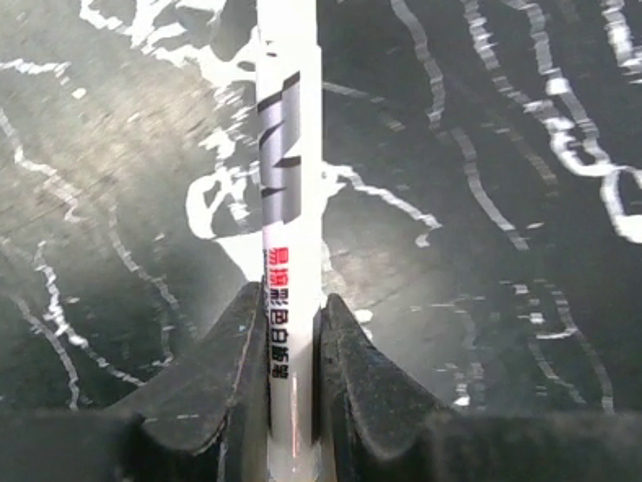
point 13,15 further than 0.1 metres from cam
yes
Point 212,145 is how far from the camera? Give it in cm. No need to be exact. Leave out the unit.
21
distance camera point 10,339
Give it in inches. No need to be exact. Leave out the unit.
7
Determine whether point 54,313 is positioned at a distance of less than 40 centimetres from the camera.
yes
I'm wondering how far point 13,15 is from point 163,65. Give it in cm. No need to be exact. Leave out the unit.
5
